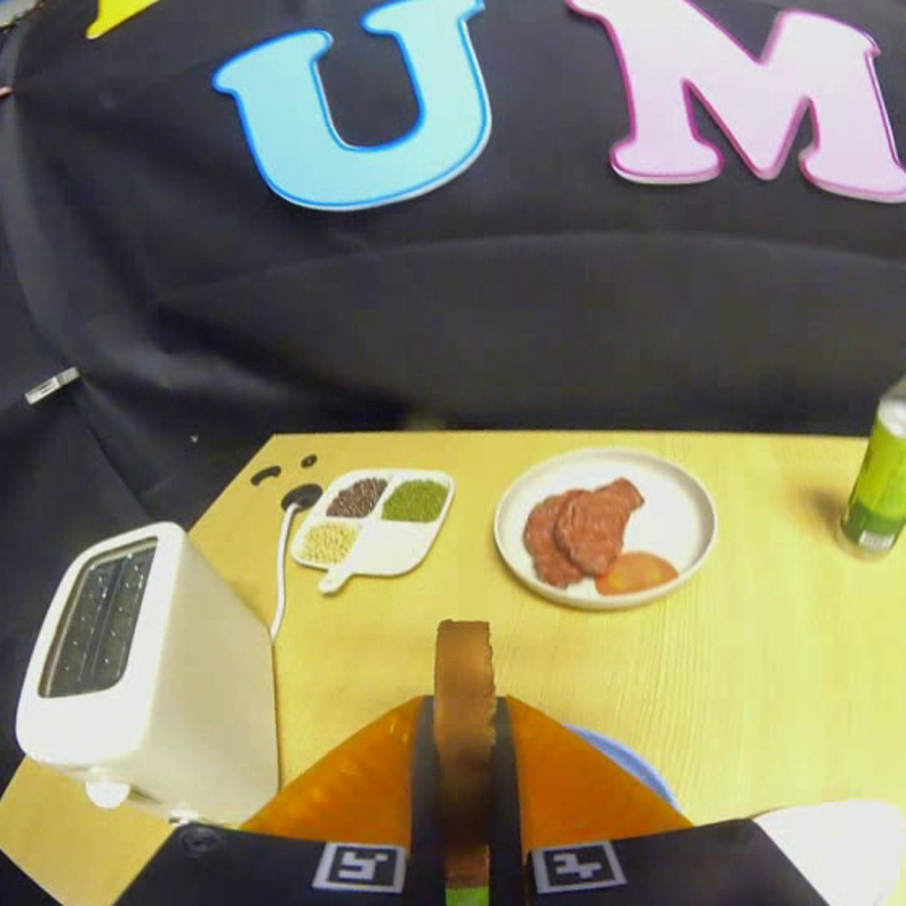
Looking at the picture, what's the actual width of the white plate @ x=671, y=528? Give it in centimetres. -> 20.2 centimetres
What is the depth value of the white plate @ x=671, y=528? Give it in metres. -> 0.464 metres
